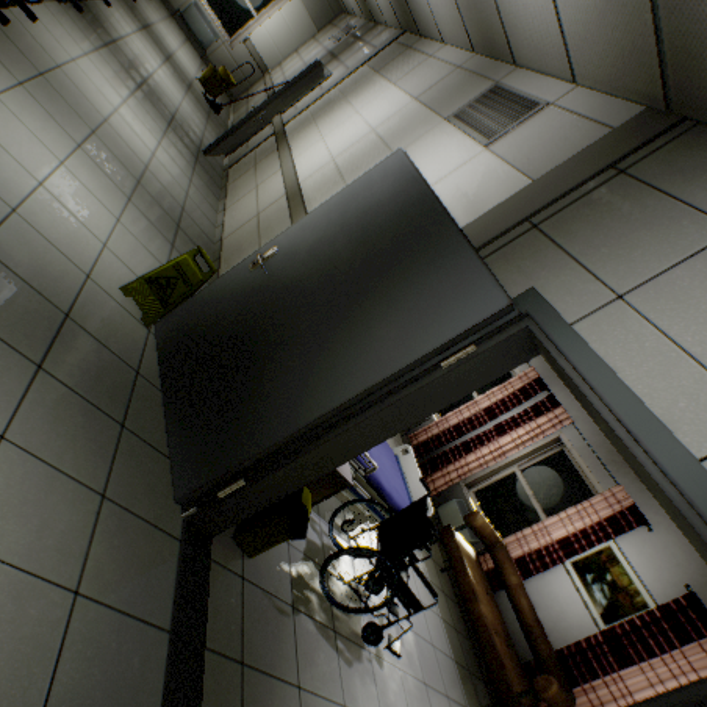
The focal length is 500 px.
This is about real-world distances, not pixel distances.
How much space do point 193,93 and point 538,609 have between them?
10.0 metres

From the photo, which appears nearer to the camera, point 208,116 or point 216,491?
point 216,491

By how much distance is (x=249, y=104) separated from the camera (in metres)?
11.5

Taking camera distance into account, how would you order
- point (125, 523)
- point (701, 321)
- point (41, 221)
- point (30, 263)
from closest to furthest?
point (701, 321)
point (125, 523)
point (30, 263)
point (41, 221)

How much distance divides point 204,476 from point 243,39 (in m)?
12.8

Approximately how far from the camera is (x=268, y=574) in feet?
10.1

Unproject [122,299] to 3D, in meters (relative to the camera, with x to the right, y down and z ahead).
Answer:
(-1.56, -0.35, 3.47)

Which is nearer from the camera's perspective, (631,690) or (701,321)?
(701,321)

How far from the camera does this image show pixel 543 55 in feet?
12.6

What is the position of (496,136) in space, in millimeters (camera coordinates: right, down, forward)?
(1023, -1517, 3767)

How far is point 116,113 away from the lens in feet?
17.8

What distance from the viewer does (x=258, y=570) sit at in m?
3.03

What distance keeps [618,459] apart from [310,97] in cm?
711

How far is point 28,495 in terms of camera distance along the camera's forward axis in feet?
6.50

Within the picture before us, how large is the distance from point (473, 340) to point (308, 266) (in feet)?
3.89

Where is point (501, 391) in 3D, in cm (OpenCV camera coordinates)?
(254, 70, 854)

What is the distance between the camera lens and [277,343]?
9.49ft

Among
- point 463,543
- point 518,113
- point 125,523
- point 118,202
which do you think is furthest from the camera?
point 463,543

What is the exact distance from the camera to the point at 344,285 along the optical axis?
286cm

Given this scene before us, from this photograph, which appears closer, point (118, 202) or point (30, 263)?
point (30, 263)

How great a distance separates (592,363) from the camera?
6.35 ft

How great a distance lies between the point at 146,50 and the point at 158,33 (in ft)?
6.60

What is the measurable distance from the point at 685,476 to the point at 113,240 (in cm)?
383
